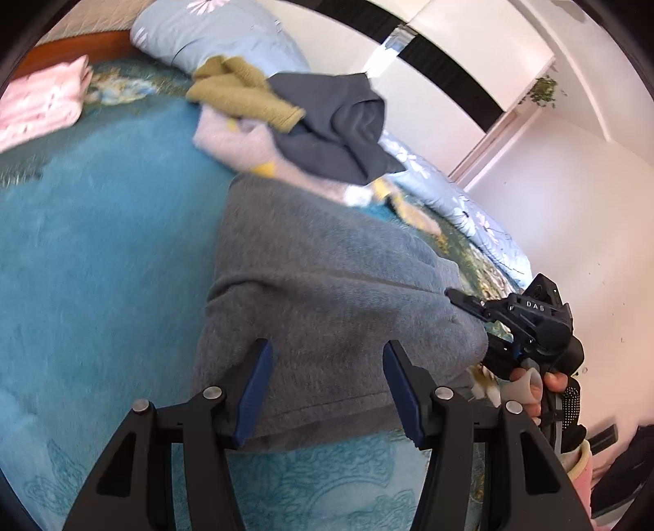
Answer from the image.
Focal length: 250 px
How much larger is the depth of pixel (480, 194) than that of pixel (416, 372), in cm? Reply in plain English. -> by 277.1 cm
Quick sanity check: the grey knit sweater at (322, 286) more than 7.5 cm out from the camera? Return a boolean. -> True
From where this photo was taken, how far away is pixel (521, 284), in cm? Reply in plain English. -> Roughly 87.1 cm.
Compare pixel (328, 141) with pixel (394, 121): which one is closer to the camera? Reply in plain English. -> The nearer one is pixel (328, 141).
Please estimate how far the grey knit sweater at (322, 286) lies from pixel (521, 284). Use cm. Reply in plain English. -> That's roughly 114.2 cm.
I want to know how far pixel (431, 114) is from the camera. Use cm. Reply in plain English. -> It's roughly 140.6 cm from the lens.
